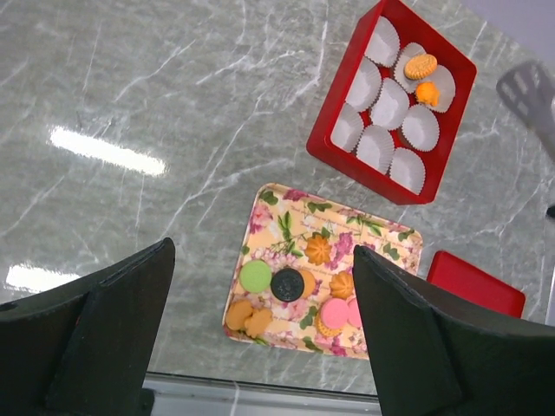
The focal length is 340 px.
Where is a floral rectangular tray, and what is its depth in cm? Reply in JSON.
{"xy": [288, 216], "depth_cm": 47.9}
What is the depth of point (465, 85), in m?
0.546
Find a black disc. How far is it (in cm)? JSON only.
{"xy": [288, 283], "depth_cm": 45.7}
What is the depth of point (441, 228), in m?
0.590
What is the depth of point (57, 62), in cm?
38.1
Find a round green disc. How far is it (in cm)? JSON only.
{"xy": [255, 275], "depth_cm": 45.2}
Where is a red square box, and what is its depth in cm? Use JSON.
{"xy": [413, 29], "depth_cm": 51.7}
